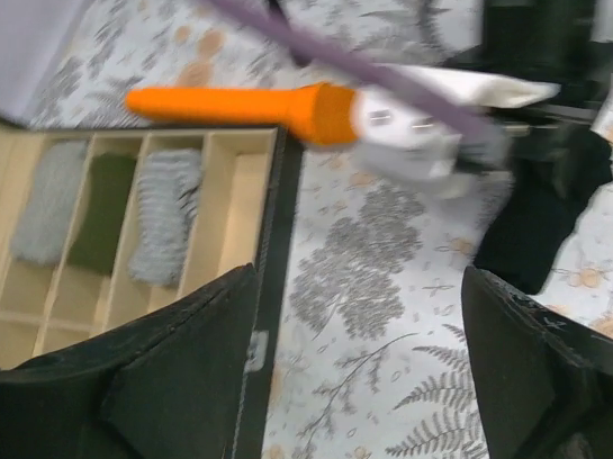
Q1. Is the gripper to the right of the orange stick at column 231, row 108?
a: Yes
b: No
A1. a

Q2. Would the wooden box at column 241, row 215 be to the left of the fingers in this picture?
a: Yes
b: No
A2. a

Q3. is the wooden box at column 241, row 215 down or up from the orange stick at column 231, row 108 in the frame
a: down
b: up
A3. a

